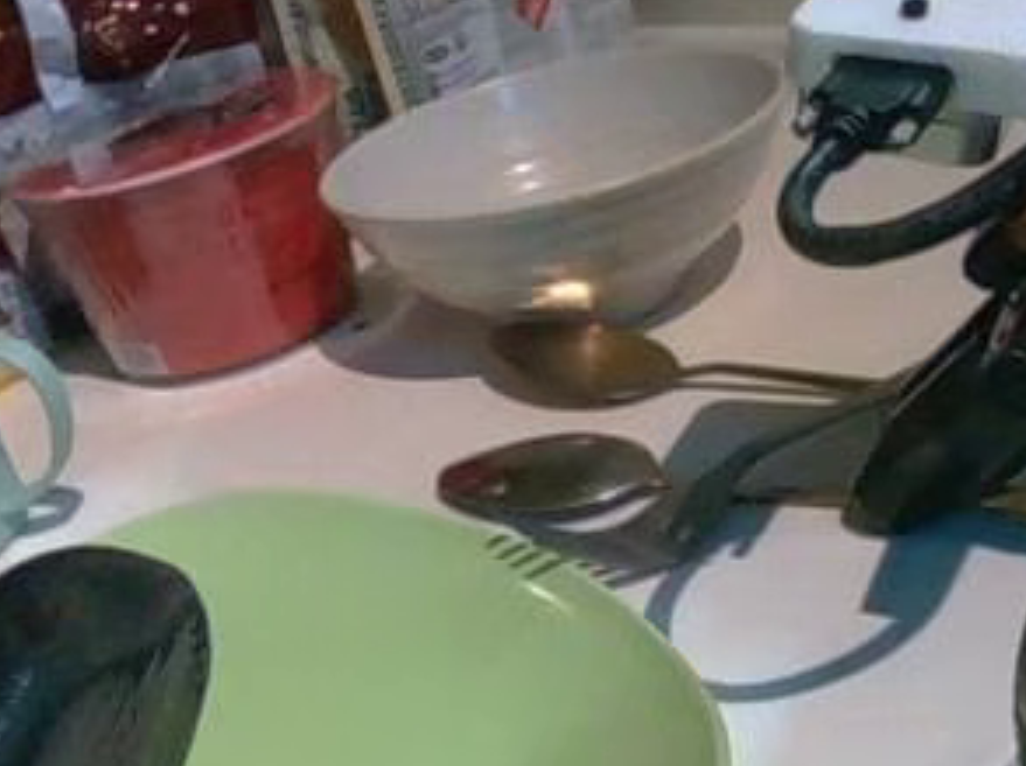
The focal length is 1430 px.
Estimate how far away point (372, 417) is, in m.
0.46
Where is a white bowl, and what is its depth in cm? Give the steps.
Pixel: (590, 131)
Endpoints: (323, 183), (754, 183)
Apparent size = 754 - 323 = 431 px
Actual size ≈ 14.5 cm
Distance from the camera = focal length · actual size / apparent size = 1430 · 14.5 / 431 = 48.1 cm
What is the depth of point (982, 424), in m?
0.30
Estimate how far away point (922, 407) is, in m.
0.32
